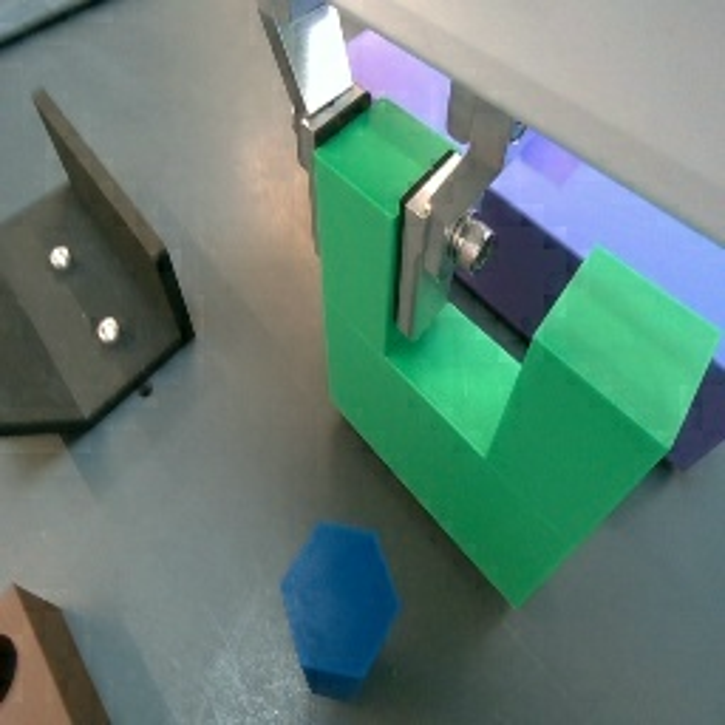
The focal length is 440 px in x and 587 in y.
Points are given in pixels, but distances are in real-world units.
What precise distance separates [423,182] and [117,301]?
0.580ft

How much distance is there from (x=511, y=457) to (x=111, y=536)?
16.1 cm

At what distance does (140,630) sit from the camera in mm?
169

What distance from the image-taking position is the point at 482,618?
0.574 ft

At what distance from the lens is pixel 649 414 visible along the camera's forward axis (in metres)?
0.09

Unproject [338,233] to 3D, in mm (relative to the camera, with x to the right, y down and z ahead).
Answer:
(-5, -29, 135)

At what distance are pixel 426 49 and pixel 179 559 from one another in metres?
0.17

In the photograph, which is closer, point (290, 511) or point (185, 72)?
point (290, 511)

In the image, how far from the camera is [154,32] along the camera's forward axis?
0.34 metres

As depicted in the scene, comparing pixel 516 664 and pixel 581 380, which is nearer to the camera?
pixel 581 380

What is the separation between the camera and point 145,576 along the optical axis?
0.18 m

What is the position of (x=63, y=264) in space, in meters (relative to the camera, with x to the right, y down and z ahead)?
(-0.152, -0.038, 0.228)

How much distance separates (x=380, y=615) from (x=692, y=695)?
6.34 inches

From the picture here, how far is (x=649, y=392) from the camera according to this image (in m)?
0.09

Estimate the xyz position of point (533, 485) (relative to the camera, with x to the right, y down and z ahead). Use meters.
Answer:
(0.050, 0.026, 0.122)

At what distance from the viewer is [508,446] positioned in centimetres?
12.3

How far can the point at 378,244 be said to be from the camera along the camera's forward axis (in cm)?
12.3

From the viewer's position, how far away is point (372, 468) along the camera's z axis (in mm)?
200

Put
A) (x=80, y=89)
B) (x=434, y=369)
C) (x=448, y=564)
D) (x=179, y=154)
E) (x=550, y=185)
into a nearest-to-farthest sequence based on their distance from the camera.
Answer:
1. (x=434, y=369)
2. (x=448, y=564)
3. (x=550, y=185)
4. (x=179, y=154)
5. (x=80, y=89)

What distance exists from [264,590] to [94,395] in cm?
10.6

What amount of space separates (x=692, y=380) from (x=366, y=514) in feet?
0.42

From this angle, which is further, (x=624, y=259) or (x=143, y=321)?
(x=143, y=321)

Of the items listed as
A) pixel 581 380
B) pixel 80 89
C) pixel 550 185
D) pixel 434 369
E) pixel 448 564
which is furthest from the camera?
pixel 80 89
